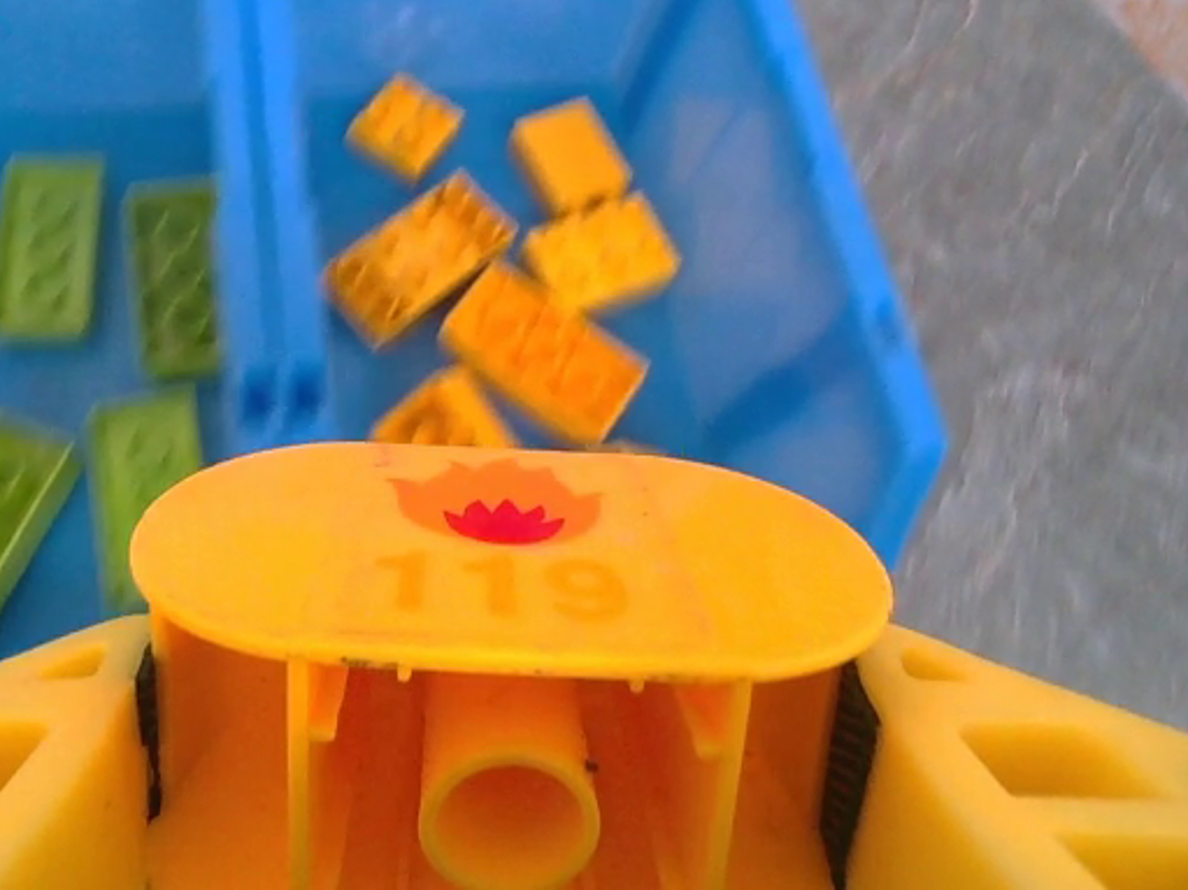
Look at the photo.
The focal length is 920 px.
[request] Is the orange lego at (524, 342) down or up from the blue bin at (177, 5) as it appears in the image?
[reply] down
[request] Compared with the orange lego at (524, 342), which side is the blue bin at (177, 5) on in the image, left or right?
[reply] left
